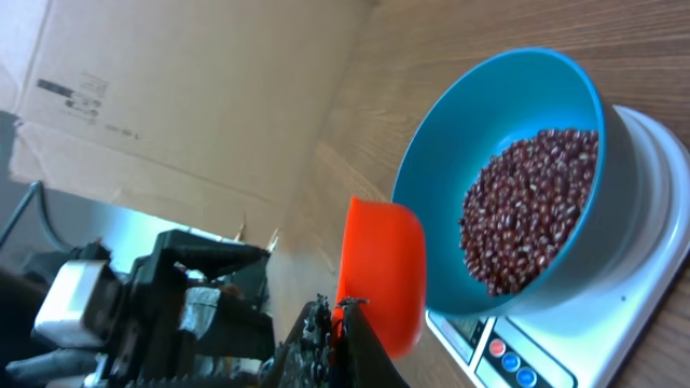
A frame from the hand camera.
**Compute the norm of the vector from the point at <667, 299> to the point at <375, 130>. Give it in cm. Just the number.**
48.6

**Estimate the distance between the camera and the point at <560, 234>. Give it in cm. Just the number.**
20.4

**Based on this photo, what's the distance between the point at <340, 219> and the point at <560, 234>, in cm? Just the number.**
46.2

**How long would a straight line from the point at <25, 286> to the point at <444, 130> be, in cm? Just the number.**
33.4

